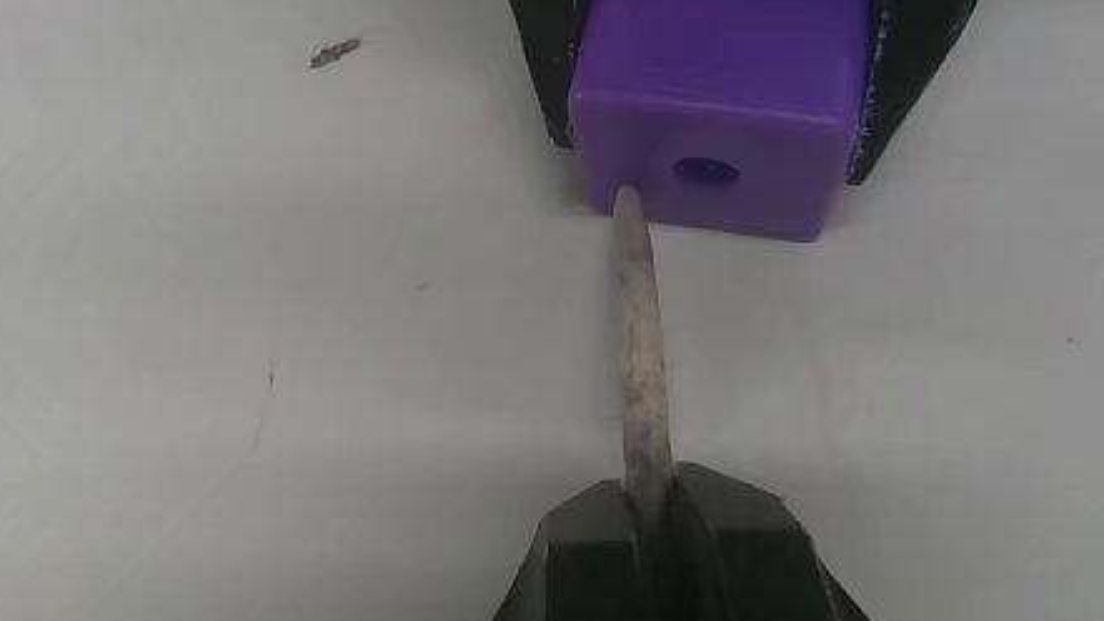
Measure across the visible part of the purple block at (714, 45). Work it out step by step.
Physical size ≈ 2.8 cm
Edge pixels: (588, 28), (865, 66)
Size in pixels = √((865 - 588)² + (66 - 28)²) = 280 px
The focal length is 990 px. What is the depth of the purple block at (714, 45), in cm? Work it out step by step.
Distance from the camera = focal length × physical size / size in pixels = 990 × 2.8 / 280 = 9.9 cm
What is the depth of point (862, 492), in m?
0.11
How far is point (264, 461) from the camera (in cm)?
12.1
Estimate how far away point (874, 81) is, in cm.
10.1
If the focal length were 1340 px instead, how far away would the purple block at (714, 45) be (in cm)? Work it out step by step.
Distance from the camera = focal length × physical size / size in pixels = 1340 × 2.8 / 280 = 13.4 cm
